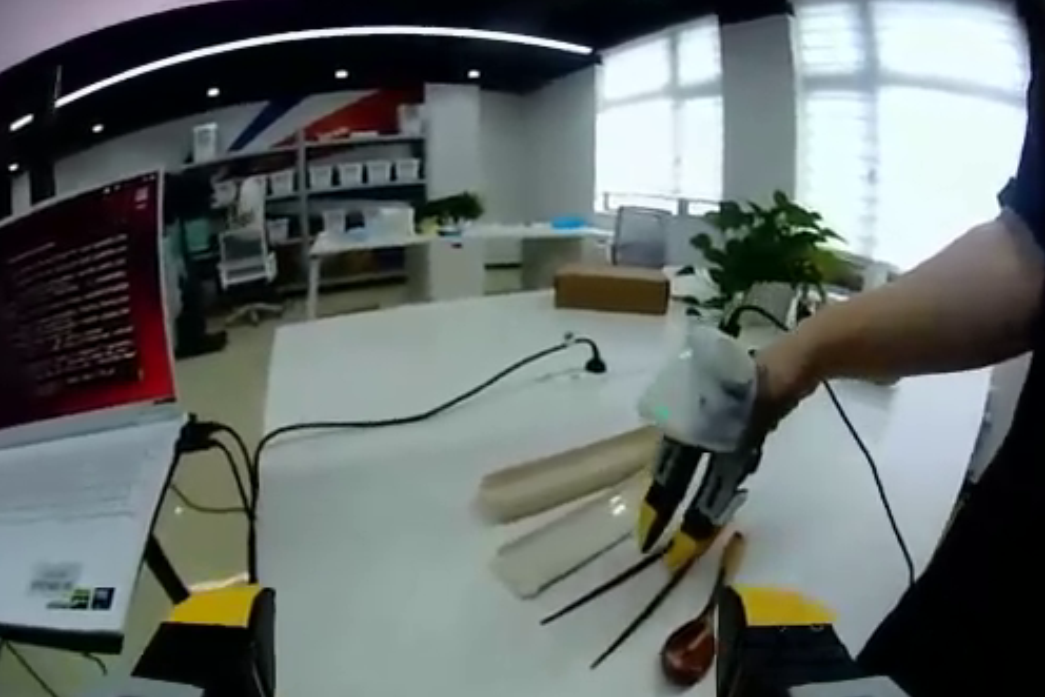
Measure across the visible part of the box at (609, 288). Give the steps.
True size ≈ 30.1 cm
Edge pixels: (554, 286), (668, 292)
Size in the image = √((668 − 554)² + (292 − 286)²) = 114 px
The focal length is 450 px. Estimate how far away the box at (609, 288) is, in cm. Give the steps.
Distance = focal length × true size / size in the image = 450 × 30.1 / 114 = 118.8 cm
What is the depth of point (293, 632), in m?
0.282
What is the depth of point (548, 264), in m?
3.565
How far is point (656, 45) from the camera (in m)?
3.011
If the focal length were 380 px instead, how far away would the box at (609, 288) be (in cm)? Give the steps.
Distance = focal length × true size / size in the image = 380 × 30.1 / 114 = 100.3 cm
